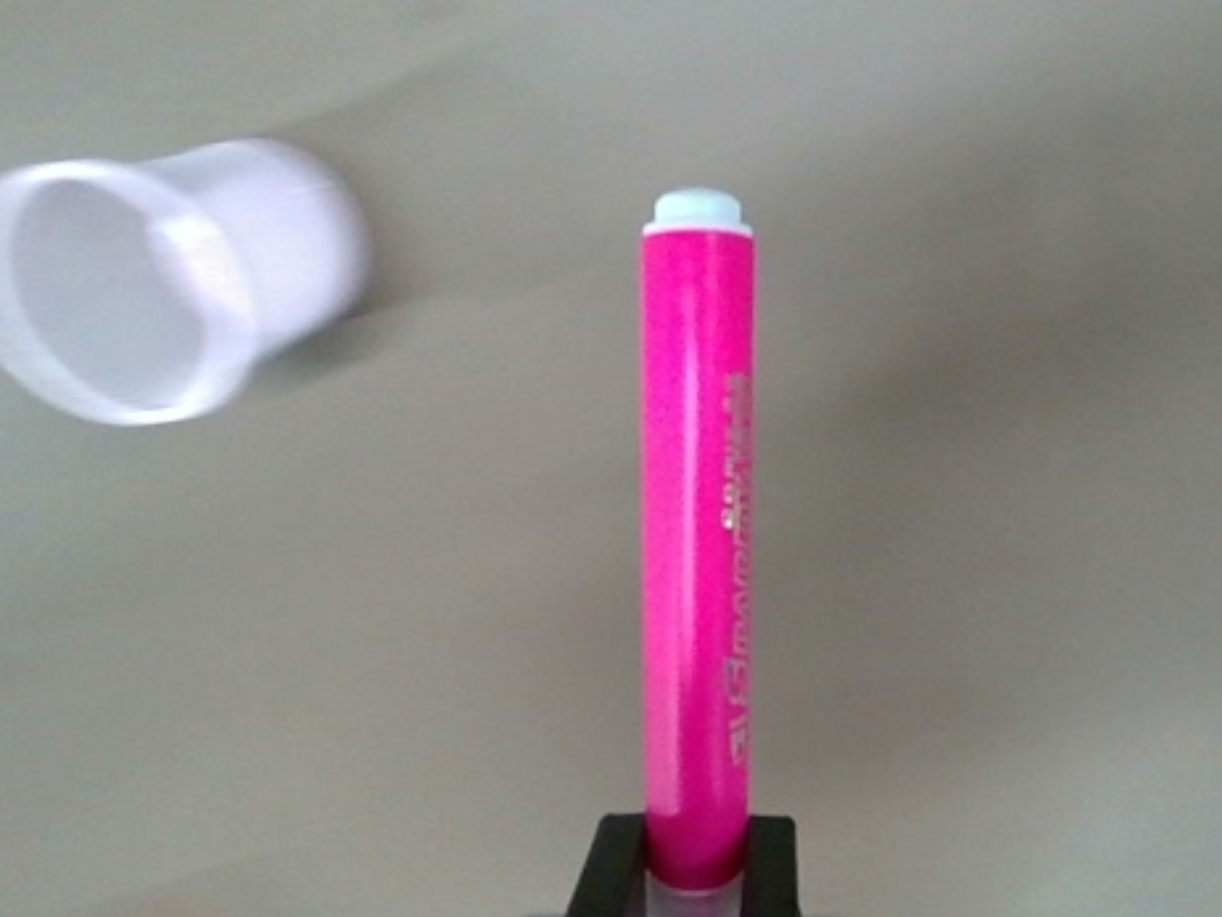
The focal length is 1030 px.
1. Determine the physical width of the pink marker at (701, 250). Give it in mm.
About 14 mm.
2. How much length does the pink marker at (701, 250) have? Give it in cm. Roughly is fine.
About 10 cm.
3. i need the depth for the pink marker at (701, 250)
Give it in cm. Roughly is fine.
About 13 cm.
